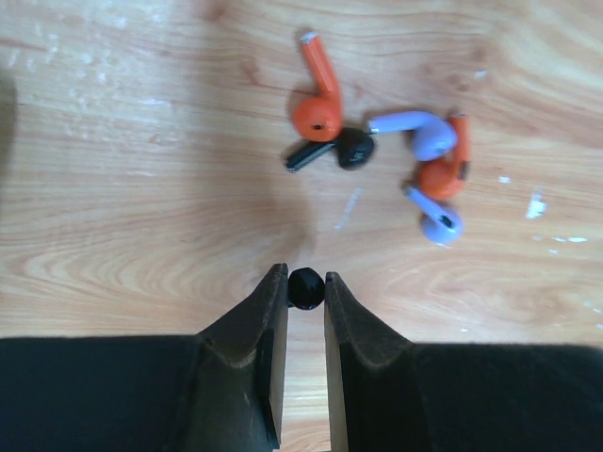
* **dist the black earbud seen at [305, 288] to the surface at [522, 99]:** 4.3 inches
* **deeper of the black earbud seen at [305, 288] and the surface at [162, 120]:** the black earbud seen at [305, 288]
* **depth to the surface at [520, 148]:** 6.0 inches
* **lens-to-surface at [441, 198] distance:** 5.8 inches
* **camera depth of the surface at [334, 189]:** 5.8 inches
* **camera depth of the surface at [522, 99]:** 5.5 inches
* **viewer distance to the surface at [224, 251]:** 6.1 inches
* **depth at the surface at [128, 199]:** 5.2 inches
